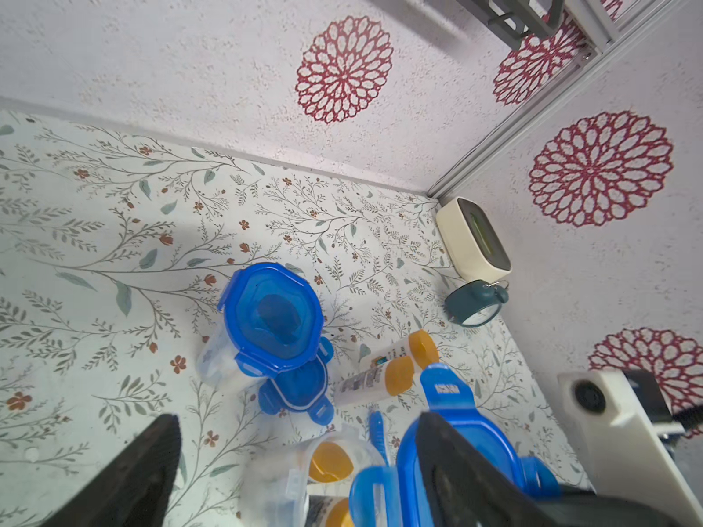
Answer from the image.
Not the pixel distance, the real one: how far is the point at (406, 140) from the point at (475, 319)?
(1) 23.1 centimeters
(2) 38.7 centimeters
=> 2
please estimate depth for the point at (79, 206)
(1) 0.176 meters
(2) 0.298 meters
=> 2
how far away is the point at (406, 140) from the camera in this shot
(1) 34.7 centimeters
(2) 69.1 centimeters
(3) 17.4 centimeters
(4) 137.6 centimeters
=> 2
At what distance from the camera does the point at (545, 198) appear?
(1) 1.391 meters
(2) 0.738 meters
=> 2
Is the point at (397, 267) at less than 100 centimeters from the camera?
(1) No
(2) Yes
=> 2
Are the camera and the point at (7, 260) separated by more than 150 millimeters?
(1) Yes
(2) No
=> 1
